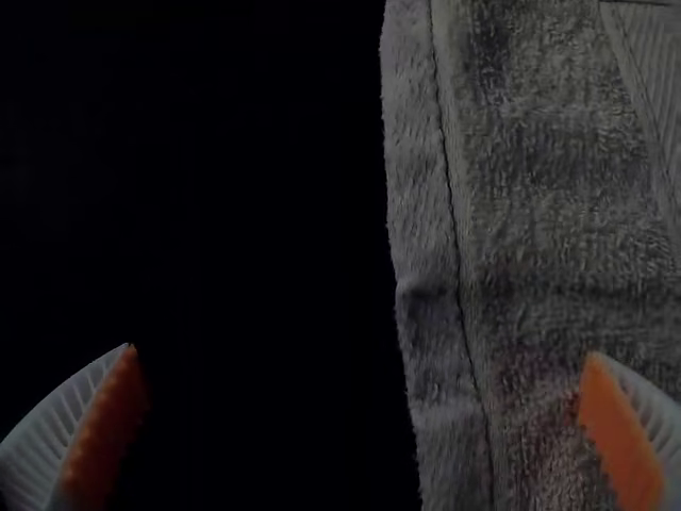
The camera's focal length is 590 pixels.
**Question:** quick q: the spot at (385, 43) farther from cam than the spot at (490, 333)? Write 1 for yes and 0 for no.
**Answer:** 1

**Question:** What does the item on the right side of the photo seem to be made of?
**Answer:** It seems to be made of soft, looped terry fabric.

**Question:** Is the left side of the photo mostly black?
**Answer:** Yes, the left side is almost entirely black.

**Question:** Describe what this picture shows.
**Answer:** A greyish towel with a stitched hem lies on the right beside a very dark area, with two orange-and-white gripper fingers at the lower corners.

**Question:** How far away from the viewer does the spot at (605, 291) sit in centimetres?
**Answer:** 12.7cm

